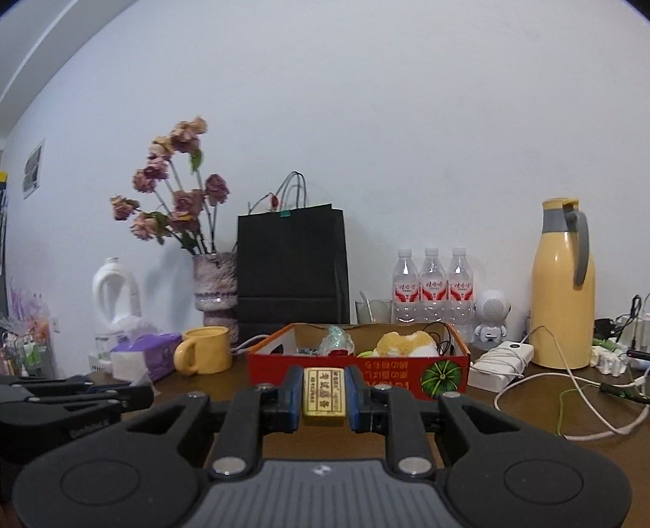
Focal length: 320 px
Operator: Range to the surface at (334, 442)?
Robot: 12.4 in
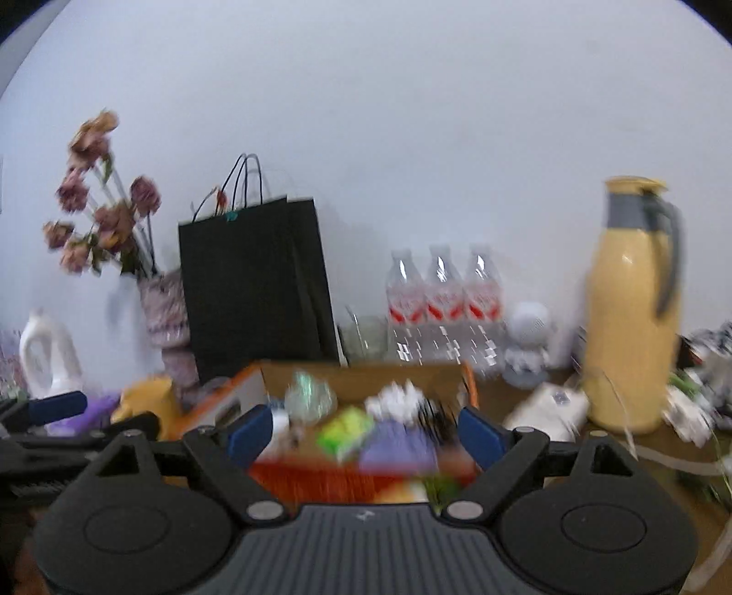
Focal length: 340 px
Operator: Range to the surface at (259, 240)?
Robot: 19.7 in
